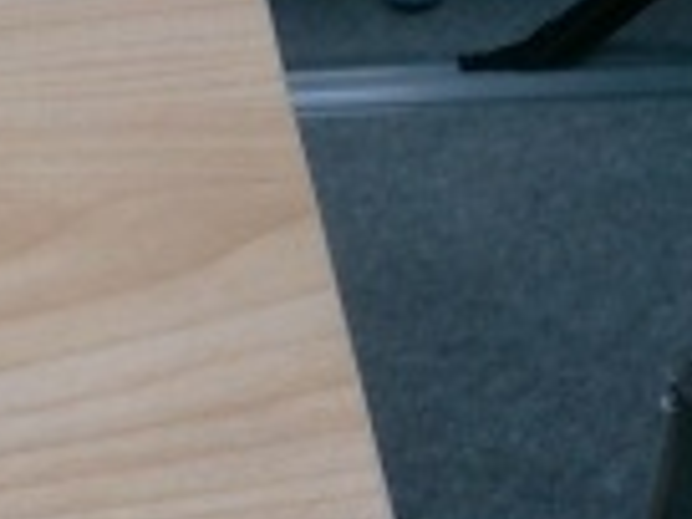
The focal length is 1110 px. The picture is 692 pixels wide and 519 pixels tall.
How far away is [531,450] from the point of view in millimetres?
1010

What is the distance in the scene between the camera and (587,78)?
1.480m

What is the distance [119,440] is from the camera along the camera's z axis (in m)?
0.157

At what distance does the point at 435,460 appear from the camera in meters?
0.989

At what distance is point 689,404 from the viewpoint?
0.096 meters

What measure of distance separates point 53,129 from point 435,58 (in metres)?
1.298

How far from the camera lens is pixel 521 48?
146.9 centimetres

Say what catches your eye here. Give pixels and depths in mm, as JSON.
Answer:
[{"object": "grey floor", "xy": [608, 328], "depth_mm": 1135}]

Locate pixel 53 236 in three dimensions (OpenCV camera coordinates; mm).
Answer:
(-51, -4, 191)

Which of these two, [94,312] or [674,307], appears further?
[674,307]

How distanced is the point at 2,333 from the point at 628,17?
1353mm

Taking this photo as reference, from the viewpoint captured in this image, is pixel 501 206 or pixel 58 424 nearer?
pixel 58 424

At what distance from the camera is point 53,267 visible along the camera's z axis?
18.5cm

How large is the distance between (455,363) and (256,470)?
0.937m

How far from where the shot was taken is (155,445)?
0.157 metres

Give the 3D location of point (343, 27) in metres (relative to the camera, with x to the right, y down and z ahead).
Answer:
(-0.012, -0.305, 1.540)

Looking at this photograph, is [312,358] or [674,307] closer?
[312,358]

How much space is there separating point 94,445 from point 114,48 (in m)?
0.112
